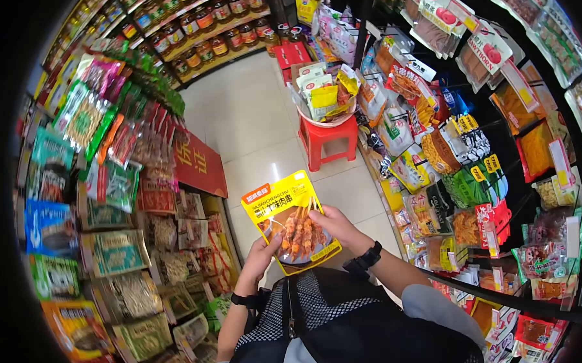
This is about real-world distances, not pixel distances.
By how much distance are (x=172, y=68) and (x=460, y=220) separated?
2.623 metres

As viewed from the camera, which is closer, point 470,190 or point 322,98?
point 470,190

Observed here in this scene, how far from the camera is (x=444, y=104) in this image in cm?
47.8

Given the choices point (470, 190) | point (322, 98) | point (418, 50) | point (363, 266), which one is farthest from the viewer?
point (322, 98)

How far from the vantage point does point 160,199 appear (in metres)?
0.763

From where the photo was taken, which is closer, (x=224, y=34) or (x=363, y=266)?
(x=363, y=266)

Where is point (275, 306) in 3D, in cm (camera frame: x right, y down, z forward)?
(-3.5, 22.7, 31.1)

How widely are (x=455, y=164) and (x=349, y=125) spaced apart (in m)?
0.633

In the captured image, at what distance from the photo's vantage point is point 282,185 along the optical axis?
1.535 ft

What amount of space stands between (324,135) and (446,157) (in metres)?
0.671

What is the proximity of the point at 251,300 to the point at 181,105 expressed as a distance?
1008mm

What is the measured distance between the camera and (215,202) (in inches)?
52.19

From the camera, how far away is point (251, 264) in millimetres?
420

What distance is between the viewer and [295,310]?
27.4cm

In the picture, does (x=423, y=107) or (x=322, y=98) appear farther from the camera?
(x=322, y=98)

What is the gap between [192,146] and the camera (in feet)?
3.840

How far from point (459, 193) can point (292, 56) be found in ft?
5.484

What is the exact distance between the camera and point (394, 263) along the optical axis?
376 mm

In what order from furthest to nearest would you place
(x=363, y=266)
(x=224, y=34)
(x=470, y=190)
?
(x=224, y=34) > (x=470, y=190) > (x=363, y=266)

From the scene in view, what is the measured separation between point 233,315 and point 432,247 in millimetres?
965

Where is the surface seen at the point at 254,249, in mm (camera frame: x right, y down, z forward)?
(-87, 160, 445)

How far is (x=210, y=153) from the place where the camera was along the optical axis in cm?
142.8

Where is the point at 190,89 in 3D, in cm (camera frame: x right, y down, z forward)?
(-125.9, -111.0, 201.9)
